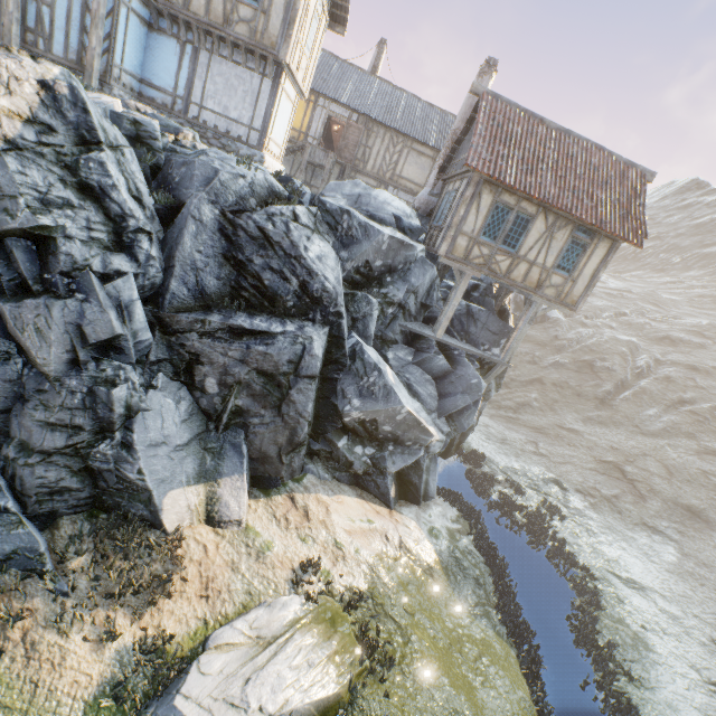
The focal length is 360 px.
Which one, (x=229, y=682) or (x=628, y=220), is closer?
(x=229, y=682)

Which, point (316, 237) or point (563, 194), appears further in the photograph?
point (563, 194)

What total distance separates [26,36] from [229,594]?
1815 cm

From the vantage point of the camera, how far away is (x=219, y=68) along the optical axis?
13188 mm

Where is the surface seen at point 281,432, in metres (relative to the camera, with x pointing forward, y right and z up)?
(9.87, -2.11, -2.05)

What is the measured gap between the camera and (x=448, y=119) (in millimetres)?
24344

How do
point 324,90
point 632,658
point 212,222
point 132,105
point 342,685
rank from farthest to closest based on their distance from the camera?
point 324,90, point 632,658, point 132,105, point 212,222, point 342,685

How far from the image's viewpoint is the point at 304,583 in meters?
8.42

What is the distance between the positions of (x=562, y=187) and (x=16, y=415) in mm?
16899

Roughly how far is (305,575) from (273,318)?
648 cm

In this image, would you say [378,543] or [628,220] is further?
[628,220]

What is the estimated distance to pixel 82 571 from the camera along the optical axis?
21.0 feet

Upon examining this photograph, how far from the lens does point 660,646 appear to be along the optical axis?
1274 centimetres

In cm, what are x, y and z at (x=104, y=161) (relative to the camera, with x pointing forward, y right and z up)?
(684, -484, 375)

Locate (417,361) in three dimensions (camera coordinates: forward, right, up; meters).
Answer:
(15.23, 2.55, -0.17)

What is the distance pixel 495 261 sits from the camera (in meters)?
13.8

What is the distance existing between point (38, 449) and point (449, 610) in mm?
10862

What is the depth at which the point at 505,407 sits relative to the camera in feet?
95.3

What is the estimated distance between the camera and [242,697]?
5.91 m

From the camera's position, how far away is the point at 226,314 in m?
8.91

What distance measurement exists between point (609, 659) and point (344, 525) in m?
9.97

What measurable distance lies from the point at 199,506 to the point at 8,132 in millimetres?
7689

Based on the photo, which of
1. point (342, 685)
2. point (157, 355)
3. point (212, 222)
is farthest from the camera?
point (212, 222)
